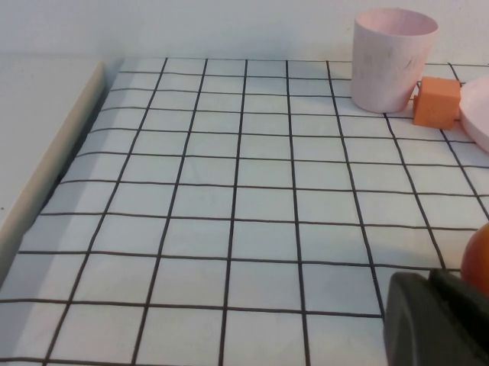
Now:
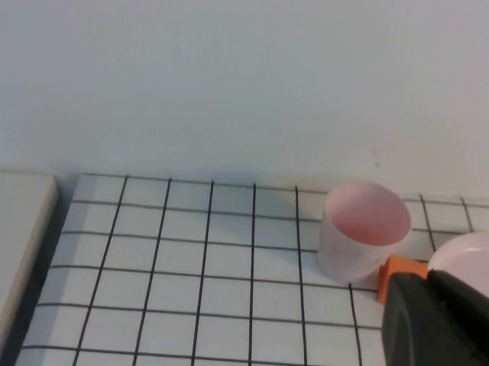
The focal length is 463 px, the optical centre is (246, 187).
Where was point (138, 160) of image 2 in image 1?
[177, 36]
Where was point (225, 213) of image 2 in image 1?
[260, 77]
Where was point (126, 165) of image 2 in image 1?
[166, 44]
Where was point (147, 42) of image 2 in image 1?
out of view
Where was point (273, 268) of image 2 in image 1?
[309, 107]
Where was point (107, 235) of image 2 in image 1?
[151, 91]
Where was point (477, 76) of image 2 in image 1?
out of view
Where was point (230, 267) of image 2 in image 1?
[268, 107]
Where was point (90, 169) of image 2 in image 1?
[133, 52]
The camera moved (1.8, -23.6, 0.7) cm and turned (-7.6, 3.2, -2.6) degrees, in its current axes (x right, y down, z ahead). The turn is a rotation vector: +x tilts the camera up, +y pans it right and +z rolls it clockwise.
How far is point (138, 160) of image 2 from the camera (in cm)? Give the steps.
Same point in image 1: (177, 36)
Lens distortion: small
Without the rotation = (177, 36) rotated by (7.6, -3.2, 2.6) degrees = (155, -41)
Parallax in y = -41 - 160 = -201 px
Pixels from centre = -41 - 187 = -228 px
Depth = (focal length × move down - pixels from centre × move ahead) / parallax = (463 × (-23.6) - (-228) × 0.7) / (-201) = (-10926.8 - (-159.6)) / (-201) = -10767.2 / (-201) = 53.6 cm
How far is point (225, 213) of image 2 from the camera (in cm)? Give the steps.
Same point in image 1: (260, 77)
Lens distortion: small
Without the rotation = (260, 77) rotated by (7.6, -3.2, 2.6) degrees = (241, 10)
Parallax in y = 10 - 213 = -203 px
Pixels from centre = 10 - 187 = -177 px
Depth = (focal length × move down - pixels from centre × move ahead) / parallax = (463 × (-23.6) - (-177) × 0.7) / (-203) = (-10926.8 - (-123.9)) / (-203) = -10802.9 / (-203) = 53.2 cm
